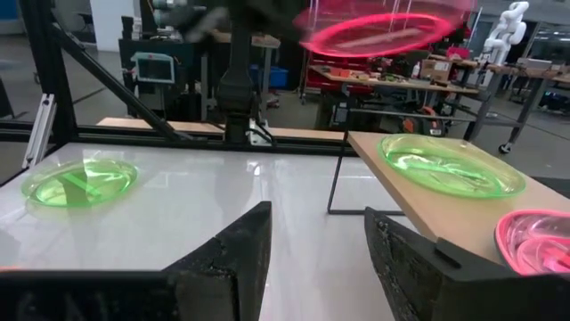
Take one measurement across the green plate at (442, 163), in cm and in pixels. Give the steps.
Physical size ≈ 16.5 cm
Edges: (379, 152), (524, 181)
Size in the image = √((524 - 379)² + (181 - 152)²) = 148 px
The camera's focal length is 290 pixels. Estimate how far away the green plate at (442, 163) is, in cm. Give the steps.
Distance = focal length · physical size / size in the image = 290 · 16.5 / 148 = 32.3 cm
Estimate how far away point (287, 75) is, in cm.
380.4
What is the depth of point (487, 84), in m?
3.217
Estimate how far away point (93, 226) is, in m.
0.390
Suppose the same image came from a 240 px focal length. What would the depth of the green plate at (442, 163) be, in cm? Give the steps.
Distance = focal length · physical size / size in the image = 240 · 16.5 / 148 = 26.8 cm
